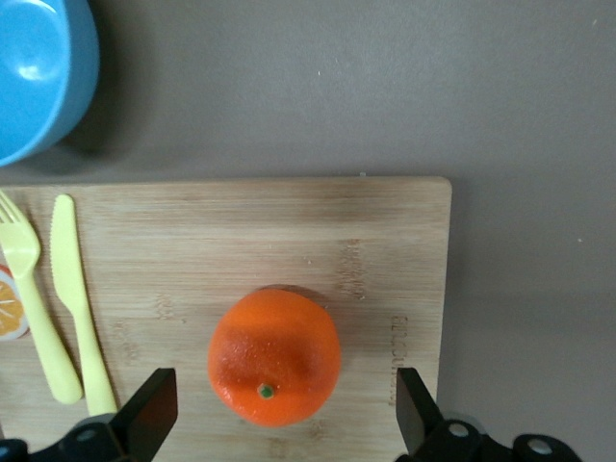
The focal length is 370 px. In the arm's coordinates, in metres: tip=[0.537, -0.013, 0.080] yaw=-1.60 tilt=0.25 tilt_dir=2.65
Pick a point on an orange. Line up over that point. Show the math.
Orange: pixel (274, 346)
Spot straight below the gripper: (296, 343)
Error right in the image ≈ -0.011 m
Error up in the image ≈ -0.001 m
Image right, in the arm's axes = (cos(yaw), sin(yaw)) = (cos(-1.60), sin(-1.60)) = (-0.029, -1.000)
Image up, in the arm's axes = (-sin(yaw), cos(yaw)) = (1.000, -0.029)
Move = error right × image right + error up × image up = -0.011 × (-0.029, -1.000) + (-0.001) × (1.000, -0.029) = (-0.001, 0.011) m
New position = tip + move = (0.537, -0.013) + (-0.001, 0.011) = (0.536, -0.002) m
Distance to move = √((-0.001)² + 0.011²) = 0.011 m
Already lined up (within 0.02 m)? 0.011 < 0.02, so yes
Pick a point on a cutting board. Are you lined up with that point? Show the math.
Cutting board: pixel (174, 252)
Spot straight below the gripper: (296, 343)
Error right in the image ≈ -0.083 m
Error up in the image ≈ 0.030 m
Image right, in the arm's axes = (cos(yaw), sin(yaw)) = (cos(-1.60), sin(-1.60)) = (-0.029, -1.000)
Image up, in the arm's axes = (-sin(yaw), cos(yaw)) = (1.000, -0.029)
Move = error right × image right + error up × image up = -0.083 × (-0.029, -1.000) + 0.030 × (1.000, -0.029) = (0.032, 0.082) m
New position = tip + move = (0.537, -0.013) + (0.032, 0.082) = (0.569, 0.069) m
Distance to move = √(0.032² + 0.082²) = 0.088 m
Lined up (within 0.02 m)? 0.088 ≥ 0.02, so no
